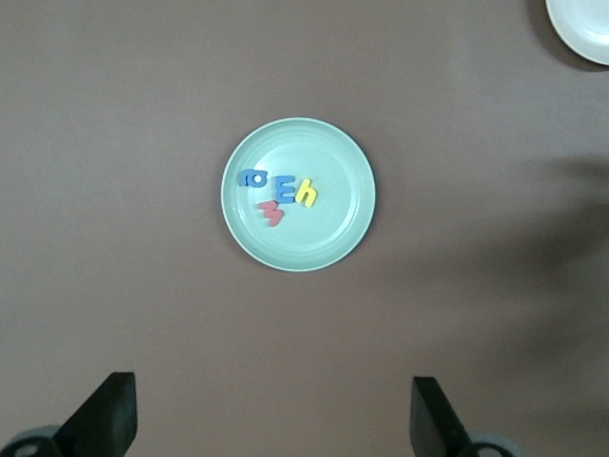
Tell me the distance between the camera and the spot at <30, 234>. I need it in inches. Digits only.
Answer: 25.1
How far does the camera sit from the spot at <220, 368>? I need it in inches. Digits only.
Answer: 26.0
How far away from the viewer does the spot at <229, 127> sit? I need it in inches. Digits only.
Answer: 24.5
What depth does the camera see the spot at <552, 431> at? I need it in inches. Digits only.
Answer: 26.6
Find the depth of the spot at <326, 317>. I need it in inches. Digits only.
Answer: 25.7
